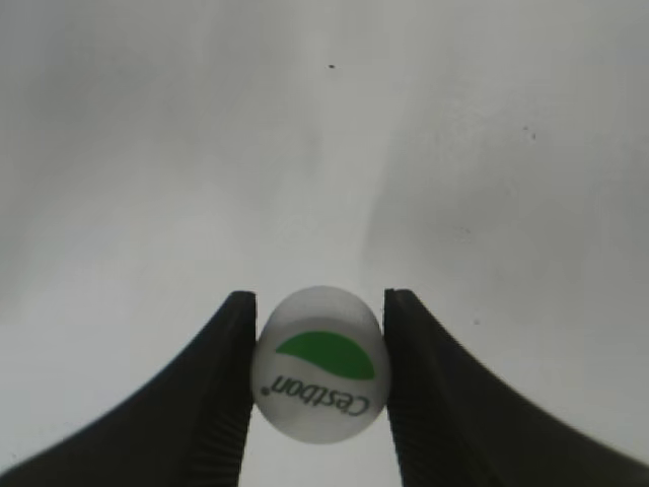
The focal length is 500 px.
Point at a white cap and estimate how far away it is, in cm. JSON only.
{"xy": [320, 371], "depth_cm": 10.0}
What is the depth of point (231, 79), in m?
0.172
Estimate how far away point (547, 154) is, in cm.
17.7
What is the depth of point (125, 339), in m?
0.180
